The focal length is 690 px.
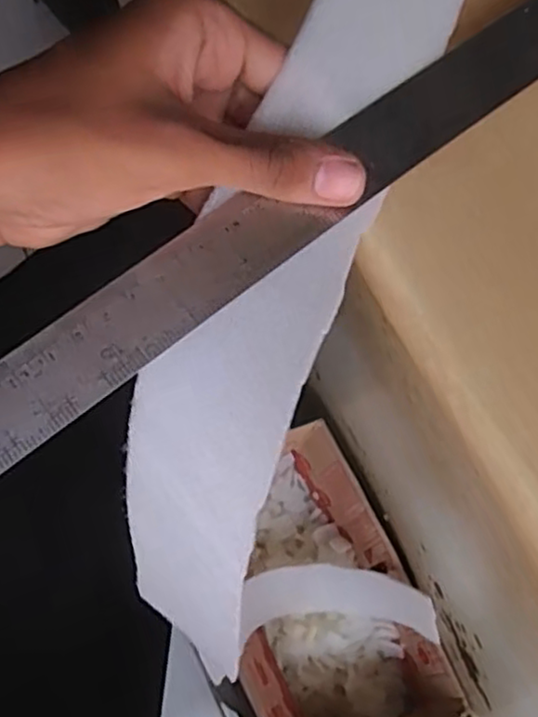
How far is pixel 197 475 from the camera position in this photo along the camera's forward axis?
0.228 metres

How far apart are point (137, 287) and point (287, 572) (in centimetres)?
53.5

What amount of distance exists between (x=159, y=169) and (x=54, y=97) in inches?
1.33

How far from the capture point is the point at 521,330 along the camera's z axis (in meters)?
0.223

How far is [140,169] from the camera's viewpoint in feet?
0.631

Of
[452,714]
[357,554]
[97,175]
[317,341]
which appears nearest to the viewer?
[97,175]

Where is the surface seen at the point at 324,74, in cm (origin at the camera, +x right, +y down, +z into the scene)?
(1.8, -9.4, 22.5)

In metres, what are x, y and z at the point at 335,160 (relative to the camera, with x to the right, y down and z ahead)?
(0.021, -0.061, 0.210)

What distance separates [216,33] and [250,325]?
88mm

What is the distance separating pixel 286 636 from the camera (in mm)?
698

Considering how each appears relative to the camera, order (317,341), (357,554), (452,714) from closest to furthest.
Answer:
(317,341) < (452,714) < (357,554)

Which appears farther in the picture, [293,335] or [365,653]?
[365,653]

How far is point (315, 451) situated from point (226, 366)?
0.535 meters

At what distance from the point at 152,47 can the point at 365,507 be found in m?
0.569

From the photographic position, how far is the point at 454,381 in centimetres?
22.2

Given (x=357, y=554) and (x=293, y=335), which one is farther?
(x=357, y=554)

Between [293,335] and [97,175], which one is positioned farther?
[293,335]

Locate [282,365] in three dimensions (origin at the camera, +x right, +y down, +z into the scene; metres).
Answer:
(0.004, 0.002, 0.211)

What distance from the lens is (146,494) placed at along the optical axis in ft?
0.813

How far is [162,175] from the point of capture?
0.196m

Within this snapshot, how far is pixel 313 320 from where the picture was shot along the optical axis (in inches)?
8.33

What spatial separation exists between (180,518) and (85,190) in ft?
0.381

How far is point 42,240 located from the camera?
8.76 inches
